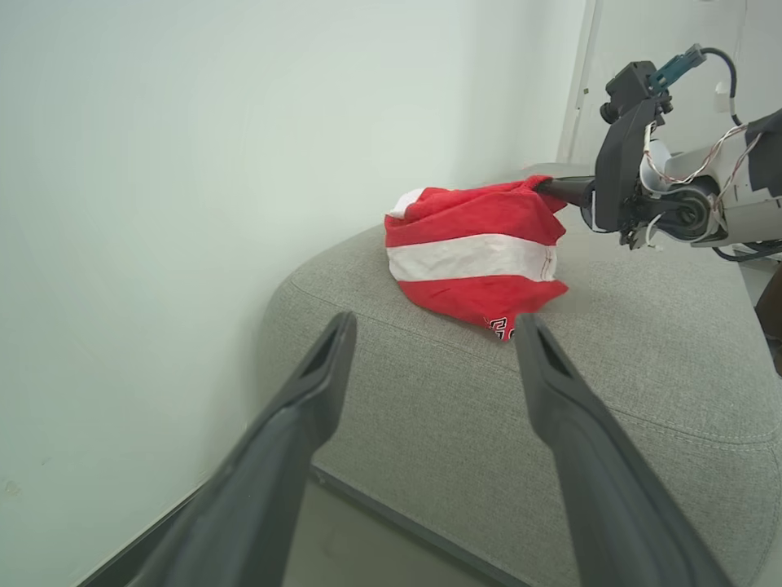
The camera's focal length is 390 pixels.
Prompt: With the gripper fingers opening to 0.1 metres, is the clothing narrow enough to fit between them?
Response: nope

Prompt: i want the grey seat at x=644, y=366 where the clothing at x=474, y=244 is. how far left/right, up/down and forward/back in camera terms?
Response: left 0.143 metres / up 0.105 metres / forward 0.016 metres

